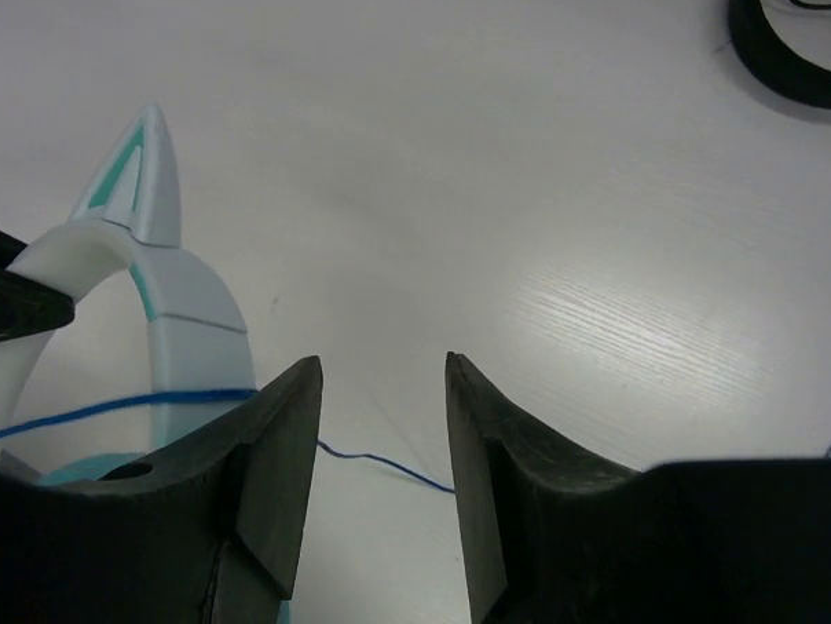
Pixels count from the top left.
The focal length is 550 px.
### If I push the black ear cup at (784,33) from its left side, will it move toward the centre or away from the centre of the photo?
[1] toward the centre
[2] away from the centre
2

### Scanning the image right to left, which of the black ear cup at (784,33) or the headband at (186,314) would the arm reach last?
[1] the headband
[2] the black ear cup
1

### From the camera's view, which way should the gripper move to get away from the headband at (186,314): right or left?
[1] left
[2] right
2

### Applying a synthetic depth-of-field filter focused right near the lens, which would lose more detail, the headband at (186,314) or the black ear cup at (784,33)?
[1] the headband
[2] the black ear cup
2

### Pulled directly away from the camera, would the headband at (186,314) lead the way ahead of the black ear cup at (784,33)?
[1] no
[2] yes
1

